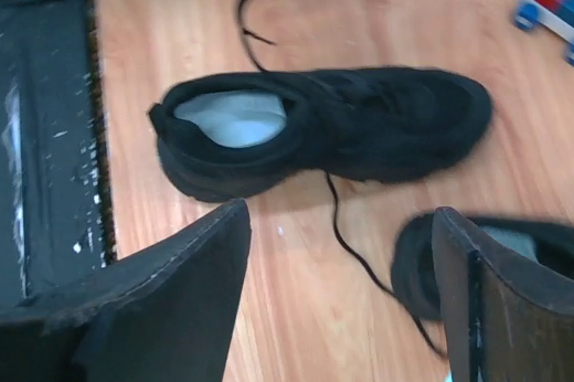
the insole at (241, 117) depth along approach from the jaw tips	18.9 cm.
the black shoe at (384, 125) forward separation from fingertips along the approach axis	16.5 cm.
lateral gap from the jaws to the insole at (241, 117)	Left: 9.0 cm.
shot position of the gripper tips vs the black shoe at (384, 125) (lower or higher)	Lower.
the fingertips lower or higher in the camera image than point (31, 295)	Higher.
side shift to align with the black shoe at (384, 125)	Right: 2.5 cm.
